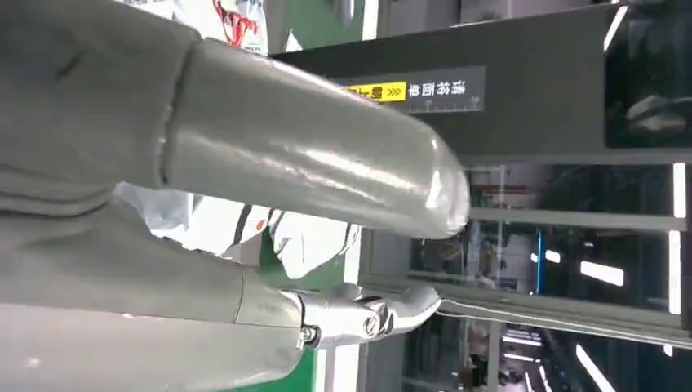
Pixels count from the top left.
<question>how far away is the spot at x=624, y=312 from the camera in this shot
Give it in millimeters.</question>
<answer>around 1915 millimeters</answer>
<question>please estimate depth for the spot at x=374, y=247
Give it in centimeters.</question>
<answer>around 252.3 centimeters</answer>
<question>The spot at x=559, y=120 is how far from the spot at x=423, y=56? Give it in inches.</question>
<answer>around 5.8 inches</answer>
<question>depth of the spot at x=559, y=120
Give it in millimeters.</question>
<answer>around 321 millimeters</answer>
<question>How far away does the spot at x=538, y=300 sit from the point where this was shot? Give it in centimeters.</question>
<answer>around 206.8 centimeters</answer>
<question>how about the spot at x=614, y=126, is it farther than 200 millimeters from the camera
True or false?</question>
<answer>true</answer>
